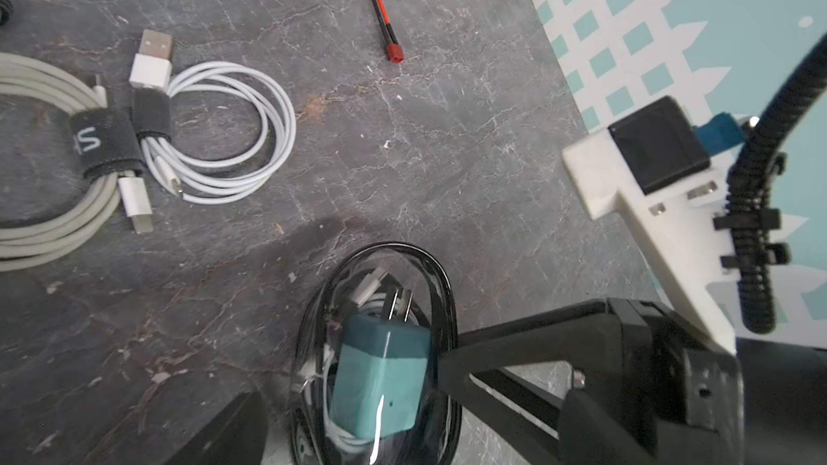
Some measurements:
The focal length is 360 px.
**Confirm or deny: the teal charger at (384, 348) is wider than 2 cm. Yes or no?**
yes

